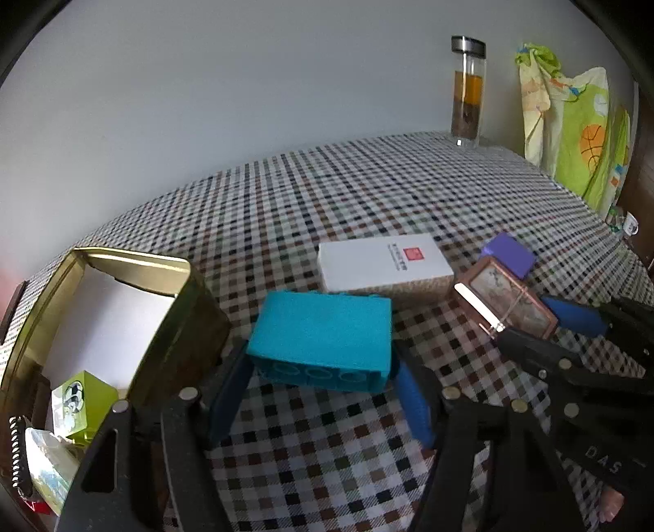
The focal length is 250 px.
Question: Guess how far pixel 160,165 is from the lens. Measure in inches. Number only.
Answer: 11.1

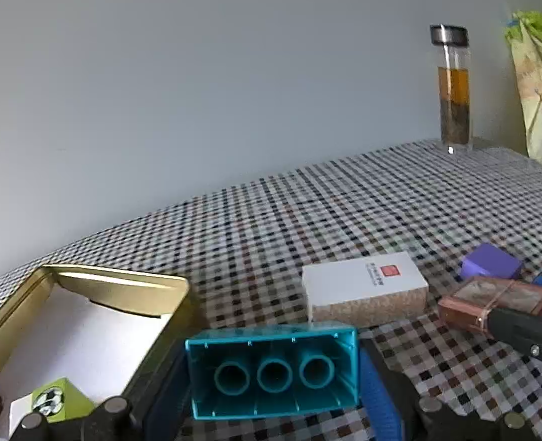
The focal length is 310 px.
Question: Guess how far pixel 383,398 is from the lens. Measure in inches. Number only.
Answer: 2.9

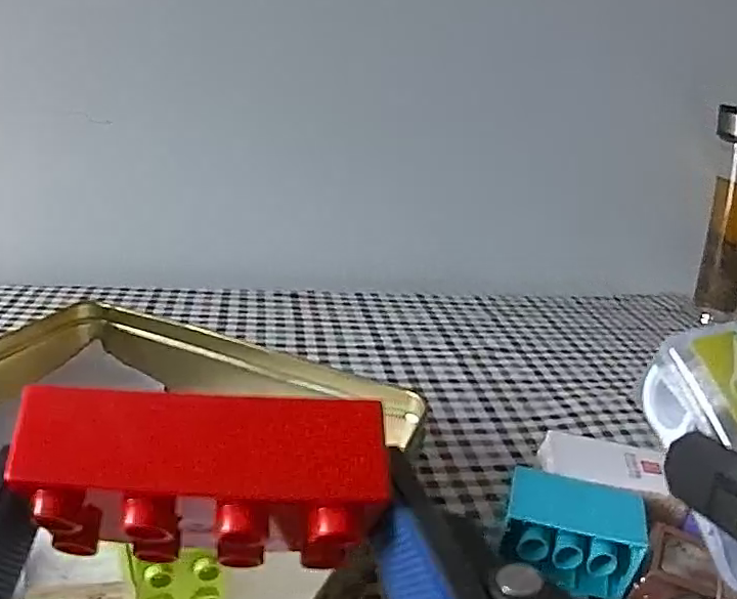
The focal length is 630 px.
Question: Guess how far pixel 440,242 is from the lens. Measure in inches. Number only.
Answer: 21.0

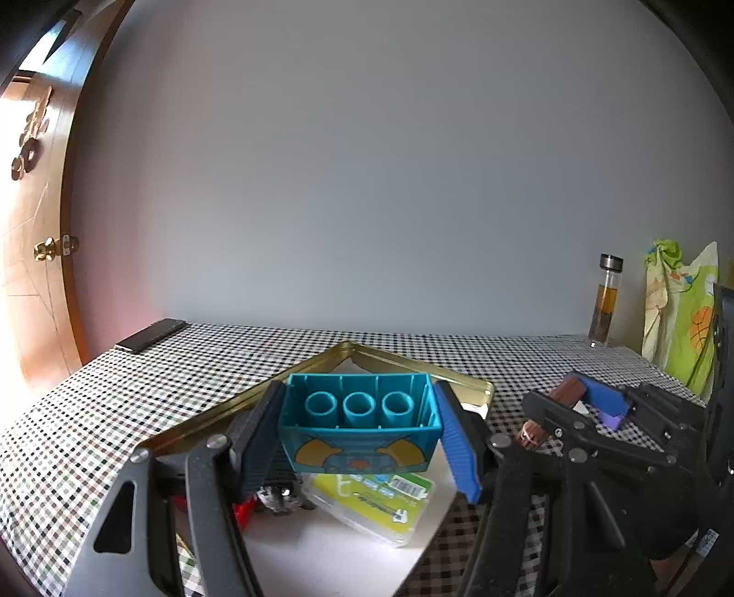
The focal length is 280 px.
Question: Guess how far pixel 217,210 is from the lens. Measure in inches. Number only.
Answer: 18.6

